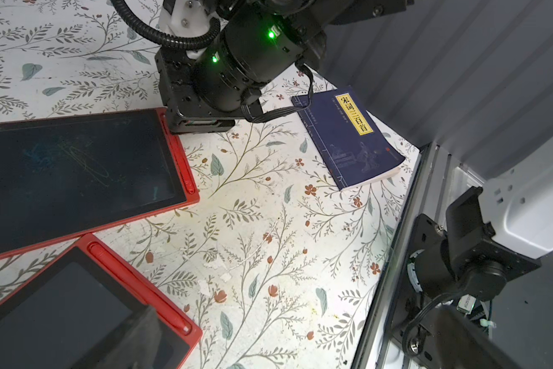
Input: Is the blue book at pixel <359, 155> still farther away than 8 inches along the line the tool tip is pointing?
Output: Yes.
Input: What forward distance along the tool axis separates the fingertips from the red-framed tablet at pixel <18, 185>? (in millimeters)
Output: 171 millimeters.
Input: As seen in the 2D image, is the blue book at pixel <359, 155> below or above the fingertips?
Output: Above.
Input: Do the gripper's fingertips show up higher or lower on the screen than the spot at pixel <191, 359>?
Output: Higher.
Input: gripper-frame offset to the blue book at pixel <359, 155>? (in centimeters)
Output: Right by 10.9 centimeters, then down by 12.1 centimeters, then forward by 35.5 centimeters.
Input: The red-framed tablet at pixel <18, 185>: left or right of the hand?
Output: Left.
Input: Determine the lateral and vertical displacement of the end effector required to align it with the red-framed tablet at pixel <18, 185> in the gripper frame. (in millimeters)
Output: Left by 267 millimeters, then down by 59 millimeters.
